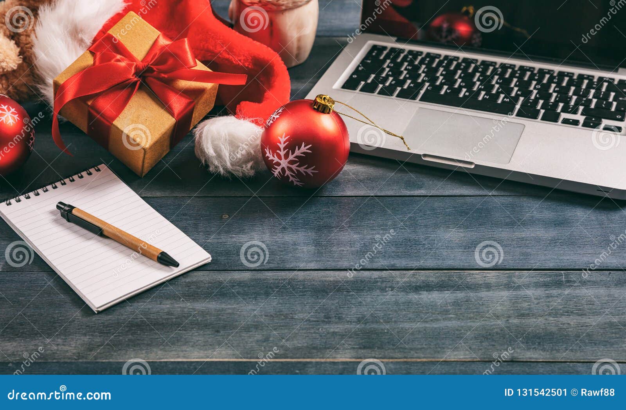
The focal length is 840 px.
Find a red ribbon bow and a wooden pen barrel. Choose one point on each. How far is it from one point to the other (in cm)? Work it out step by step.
Red ribbon bow: pixel (127, 80), depth ≈ 84.1 cm
Wooden pen barrel: pixel (120, 235), depth ≈ 76.7 cm
Gap across the image ≈ 15.3 cm
Depth gap = 84.1 − 76.7 = 7.4 cm
Straight-line distance = √(gap across the image² + depth gap²) = √(15.3² + 7.4²) = 17.0 cm
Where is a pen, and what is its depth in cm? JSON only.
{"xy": [114, 233], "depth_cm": 76.9}
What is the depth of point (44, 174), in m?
0.853
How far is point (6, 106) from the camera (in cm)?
80.7
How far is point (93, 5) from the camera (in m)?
0.896
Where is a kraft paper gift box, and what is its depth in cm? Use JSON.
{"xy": [141, 106], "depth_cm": 84.0}
